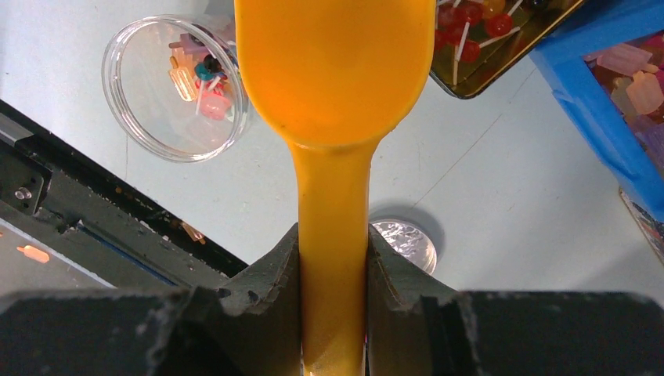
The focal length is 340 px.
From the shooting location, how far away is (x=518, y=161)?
0.918 feet

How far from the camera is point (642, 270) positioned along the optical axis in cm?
31.0

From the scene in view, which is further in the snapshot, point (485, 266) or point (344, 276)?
point (485, 266)

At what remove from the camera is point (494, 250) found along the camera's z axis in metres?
0.322

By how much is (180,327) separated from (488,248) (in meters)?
0.331

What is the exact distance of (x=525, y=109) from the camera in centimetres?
26.0

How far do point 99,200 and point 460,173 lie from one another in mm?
370

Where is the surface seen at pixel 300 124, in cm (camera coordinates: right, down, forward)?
(-1.0, -1.8, 9.7)

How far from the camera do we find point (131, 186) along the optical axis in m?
0.363

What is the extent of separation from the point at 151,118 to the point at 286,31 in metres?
0.266

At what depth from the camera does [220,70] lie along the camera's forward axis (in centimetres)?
25.5

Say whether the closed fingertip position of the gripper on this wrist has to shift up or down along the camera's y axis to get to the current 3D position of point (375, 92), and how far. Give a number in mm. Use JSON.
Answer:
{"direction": "up", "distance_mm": 45}

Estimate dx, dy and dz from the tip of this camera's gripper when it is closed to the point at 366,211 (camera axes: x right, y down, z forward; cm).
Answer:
(1.1, -1.0, -4.2)

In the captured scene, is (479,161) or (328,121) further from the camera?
(479,161)

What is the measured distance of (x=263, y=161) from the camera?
31.4 centimetres

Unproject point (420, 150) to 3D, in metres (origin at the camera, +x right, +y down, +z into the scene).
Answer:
(0.073, -0.032, 0.288)

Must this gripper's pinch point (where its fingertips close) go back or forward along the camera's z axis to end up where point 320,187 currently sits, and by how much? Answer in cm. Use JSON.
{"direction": "back", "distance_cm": 4.8}

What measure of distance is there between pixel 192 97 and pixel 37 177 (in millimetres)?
219

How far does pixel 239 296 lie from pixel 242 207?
0.280 meters

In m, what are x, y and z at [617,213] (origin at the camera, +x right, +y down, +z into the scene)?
(0.244, 0.022, 0.288)

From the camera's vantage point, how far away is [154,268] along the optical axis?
1.301 feet

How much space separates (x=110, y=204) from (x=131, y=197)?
0.070 feet

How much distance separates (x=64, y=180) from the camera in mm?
354

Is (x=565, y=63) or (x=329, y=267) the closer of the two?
(x=329, y=267)

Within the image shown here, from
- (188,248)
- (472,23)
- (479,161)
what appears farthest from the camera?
(188,248)

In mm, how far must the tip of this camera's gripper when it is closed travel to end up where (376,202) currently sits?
172

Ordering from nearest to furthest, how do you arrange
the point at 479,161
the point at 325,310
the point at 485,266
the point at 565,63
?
the point at 325,310, the point at 565,63, the point at 479,161, the point at 485,266
